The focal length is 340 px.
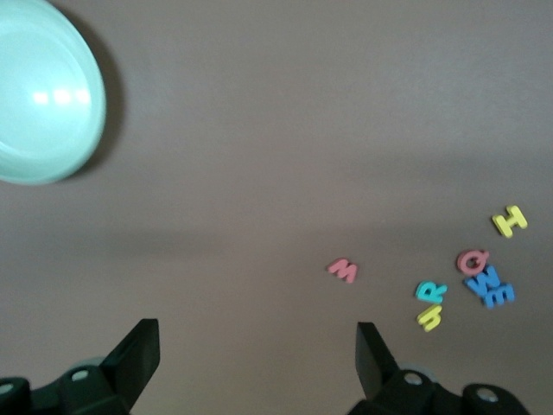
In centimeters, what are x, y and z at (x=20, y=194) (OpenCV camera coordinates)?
(-32.0, -2.1, 41.0)

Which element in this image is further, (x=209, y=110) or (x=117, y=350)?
(x=209, y=110)

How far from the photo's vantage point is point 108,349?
1.524 feet

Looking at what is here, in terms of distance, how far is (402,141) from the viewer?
393 mm

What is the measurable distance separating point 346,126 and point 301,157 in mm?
62

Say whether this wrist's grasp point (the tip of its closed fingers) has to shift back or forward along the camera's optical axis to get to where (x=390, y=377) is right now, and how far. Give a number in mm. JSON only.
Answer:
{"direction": "back", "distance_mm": 54}

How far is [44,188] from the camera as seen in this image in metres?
0.408

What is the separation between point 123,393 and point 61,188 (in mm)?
369

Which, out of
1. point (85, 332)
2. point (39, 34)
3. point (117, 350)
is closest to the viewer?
point (117, 350)

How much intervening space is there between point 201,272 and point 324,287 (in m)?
0.161

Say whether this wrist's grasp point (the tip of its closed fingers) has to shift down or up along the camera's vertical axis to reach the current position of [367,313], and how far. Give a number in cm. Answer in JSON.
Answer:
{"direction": "down", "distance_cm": 7.5}

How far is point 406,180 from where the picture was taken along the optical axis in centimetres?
40.5

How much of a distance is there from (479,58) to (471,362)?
1.309ft

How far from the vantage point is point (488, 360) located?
18.37 inches

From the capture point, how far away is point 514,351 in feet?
1.520

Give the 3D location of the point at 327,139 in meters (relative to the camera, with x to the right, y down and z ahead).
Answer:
(0.057, -0.084, 0.393)

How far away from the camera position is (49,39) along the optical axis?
0.361 meters

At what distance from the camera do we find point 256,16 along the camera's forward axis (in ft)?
1.185

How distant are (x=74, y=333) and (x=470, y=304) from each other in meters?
0.541

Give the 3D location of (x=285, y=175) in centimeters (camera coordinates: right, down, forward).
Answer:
(0.8, -4.3, 40.3)

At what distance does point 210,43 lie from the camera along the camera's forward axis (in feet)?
1.206

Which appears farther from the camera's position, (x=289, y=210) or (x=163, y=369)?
(x=163, y=369)

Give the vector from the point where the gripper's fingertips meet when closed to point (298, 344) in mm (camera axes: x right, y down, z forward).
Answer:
(37, 122, 297)

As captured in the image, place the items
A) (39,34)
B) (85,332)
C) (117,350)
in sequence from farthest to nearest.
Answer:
1. (85,332)
2. (39,34)
3. (117,350)

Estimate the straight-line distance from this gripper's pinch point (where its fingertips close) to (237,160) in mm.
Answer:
268

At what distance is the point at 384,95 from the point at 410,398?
35.0cm

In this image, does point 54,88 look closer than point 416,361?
Yes
